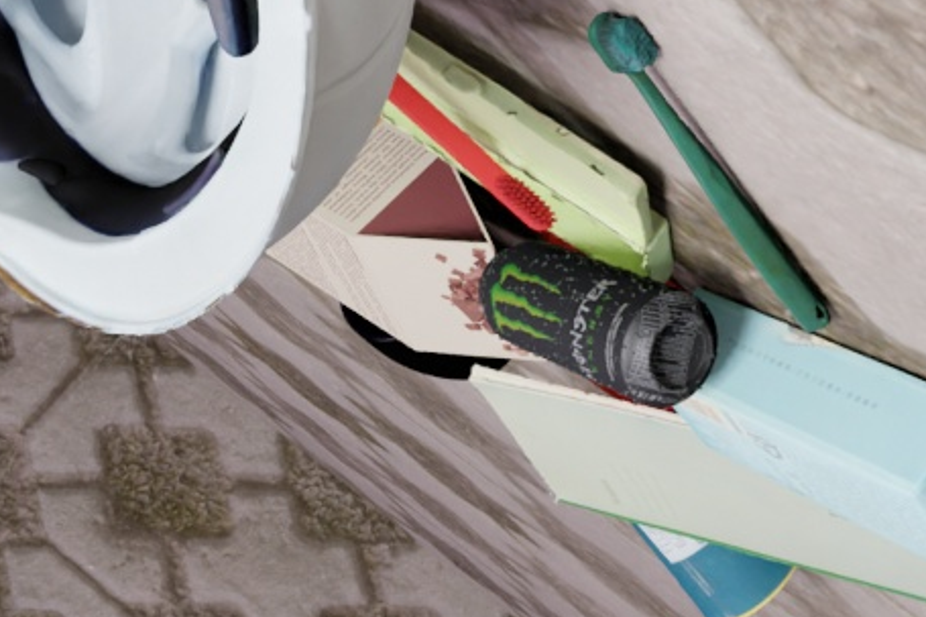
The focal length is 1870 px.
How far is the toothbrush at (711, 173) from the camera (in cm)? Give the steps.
Opposite edges: (602, 14), (828, 323)
True size parallel to the image plane ≈ 15.0 cm
Size in the image = √((828 − 602)² + (323 − 14)²) = 383 px
Depth = focal length × true size / size in the image = 1870 × 15.0 / 383 = 73.2 cm
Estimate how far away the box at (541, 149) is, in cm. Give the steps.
Opposite edges: (394, 78), (673, 258)
True size parallel to the image plane ≈ 15.3 cm
Size in the image = √((673 − 394)² + (258 − 78)²) = 332 px
Depth = focal length × true size / size in the image = 1870 × 15.3 / 332 = 86.2 cm
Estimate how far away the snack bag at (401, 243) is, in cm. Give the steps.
Opposite edges: (318, 205), (536, 359)
True size parallel to the image plane ≈ 14.3 cm
Size in the image = √((536 − 318)² + (359 − 205)²) = 267 px
Depth = focal length × true size / size in the image = 1870 × 14.3 / 267 = 100.2 cm
